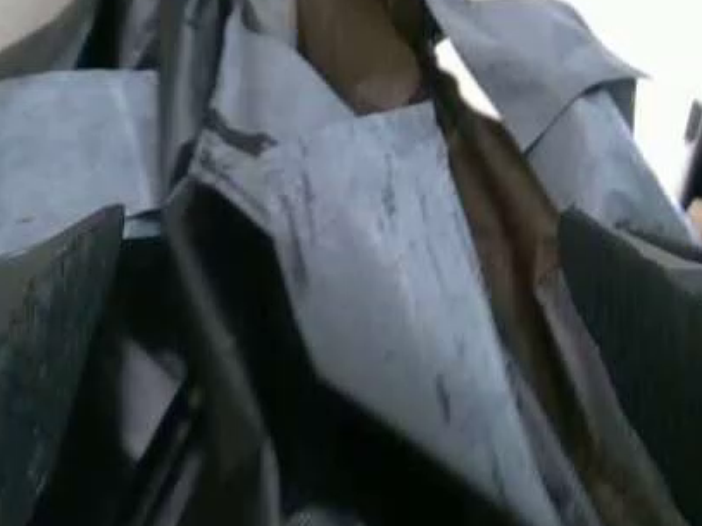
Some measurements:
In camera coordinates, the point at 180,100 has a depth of 21 centimeters.
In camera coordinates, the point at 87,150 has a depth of 20 centimeters.
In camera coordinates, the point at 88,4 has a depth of 24 centimeters.
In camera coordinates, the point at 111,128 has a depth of 21 centimeters.
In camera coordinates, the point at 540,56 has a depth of 21 centimeters.
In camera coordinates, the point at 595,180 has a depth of 19 centimeters.
